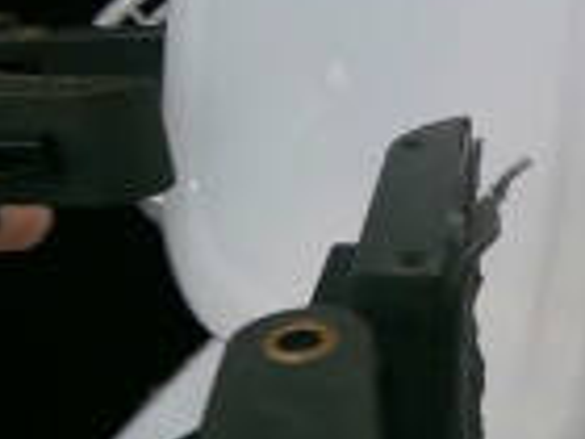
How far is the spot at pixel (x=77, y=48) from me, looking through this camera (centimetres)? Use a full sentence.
The spot at pixel (x=77, y=48) has a depth from the camera of 24.9 cm.
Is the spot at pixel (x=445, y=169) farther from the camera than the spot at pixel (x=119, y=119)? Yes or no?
no
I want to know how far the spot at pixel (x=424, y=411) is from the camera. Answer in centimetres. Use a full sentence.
In camera coordinates, the spot at pixel (x=424, y=411) has a depth of 7.9 cm.
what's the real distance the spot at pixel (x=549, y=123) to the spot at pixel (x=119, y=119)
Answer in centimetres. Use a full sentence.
The straight-line distance between the spot at pixel (x=549, y=123) and the spot at pixel (x=119, y=119) is 9.3 cm.
